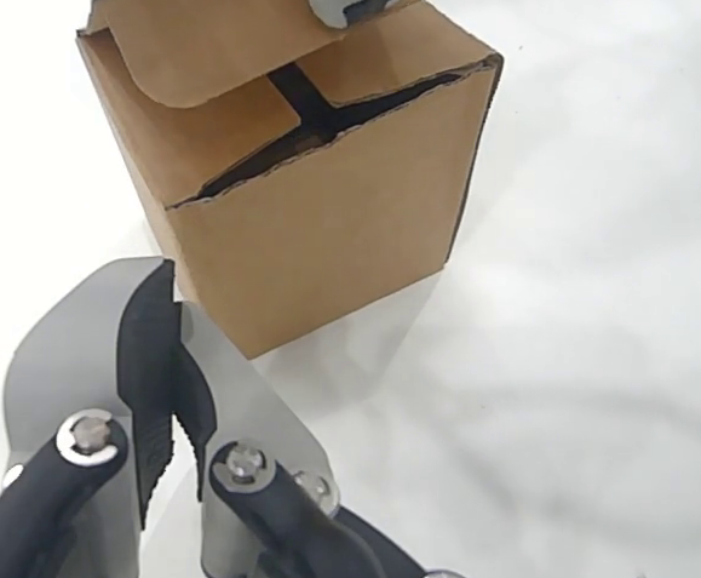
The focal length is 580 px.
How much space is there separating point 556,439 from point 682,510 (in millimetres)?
33

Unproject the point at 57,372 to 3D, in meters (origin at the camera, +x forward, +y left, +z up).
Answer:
(0.087, 0.047, -0.014)

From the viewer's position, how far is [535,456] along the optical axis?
176mm

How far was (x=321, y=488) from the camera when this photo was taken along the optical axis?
0.281ft

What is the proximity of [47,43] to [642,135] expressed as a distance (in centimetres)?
28.1

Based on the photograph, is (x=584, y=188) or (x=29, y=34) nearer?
(x=584, y=188)

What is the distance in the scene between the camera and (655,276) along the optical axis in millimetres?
209

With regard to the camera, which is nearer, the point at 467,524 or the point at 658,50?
the point at 467,524

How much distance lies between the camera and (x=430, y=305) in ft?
0.666

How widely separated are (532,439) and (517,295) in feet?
0.156

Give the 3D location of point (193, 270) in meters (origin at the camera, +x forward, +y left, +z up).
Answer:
(0.141, 0.038, 0.005)

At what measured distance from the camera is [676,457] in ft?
0.582

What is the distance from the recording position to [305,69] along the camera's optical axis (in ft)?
0.451

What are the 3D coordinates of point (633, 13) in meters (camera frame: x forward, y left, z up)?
(0.281, -0.115, 0.114)

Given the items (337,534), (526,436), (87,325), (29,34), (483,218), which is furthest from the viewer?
(29,34)

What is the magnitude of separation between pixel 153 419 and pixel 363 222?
83 mm

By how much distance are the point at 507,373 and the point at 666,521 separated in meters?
0.052

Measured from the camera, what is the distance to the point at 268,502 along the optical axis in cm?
7.7

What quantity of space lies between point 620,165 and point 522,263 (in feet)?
0.183

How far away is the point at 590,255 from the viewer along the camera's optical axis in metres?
0.214

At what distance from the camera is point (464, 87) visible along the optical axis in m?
0.142

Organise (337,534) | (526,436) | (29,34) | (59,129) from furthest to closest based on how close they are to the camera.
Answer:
(29,34), (59,129), (526,436), (337,534)
